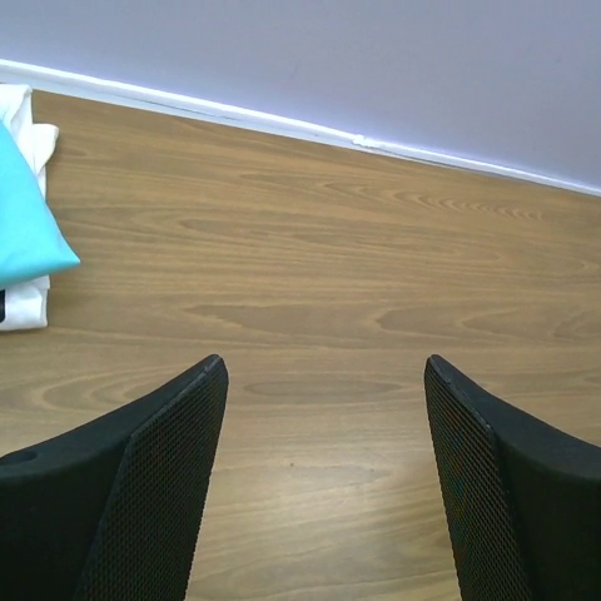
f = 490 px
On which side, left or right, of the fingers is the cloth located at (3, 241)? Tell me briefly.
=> My answer: left.
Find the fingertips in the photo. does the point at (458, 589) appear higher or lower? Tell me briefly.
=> In the photo, the point at (458, 589) appears lower than the fingertips.
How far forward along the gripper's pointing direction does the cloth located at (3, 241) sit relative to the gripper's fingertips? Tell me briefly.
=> Around 16.6 cm to go.
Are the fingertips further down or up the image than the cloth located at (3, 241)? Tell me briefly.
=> The fingertips are further down in the image.
